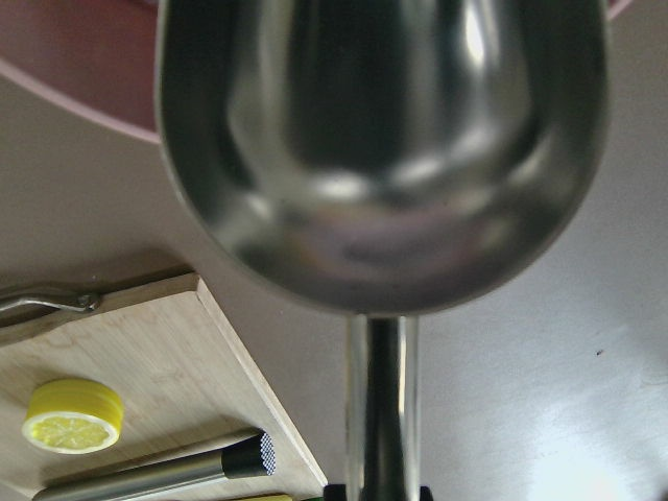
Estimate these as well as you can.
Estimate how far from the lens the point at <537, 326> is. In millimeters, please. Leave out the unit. 372
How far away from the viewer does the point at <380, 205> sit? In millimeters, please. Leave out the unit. 117
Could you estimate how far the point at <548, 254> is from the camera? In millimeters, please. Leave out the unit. 318
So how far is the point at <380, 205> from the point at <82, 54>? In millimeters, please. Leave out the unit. 90
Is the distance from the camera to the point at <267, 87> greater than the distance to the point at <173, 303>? Nope.
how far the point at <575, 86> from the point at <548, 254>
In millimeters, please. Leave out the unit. 201
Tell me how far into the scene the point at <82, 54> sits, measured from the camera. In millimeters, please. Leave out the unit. 130
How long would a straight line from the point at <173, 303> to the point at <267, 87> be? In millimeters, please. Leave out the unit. 192
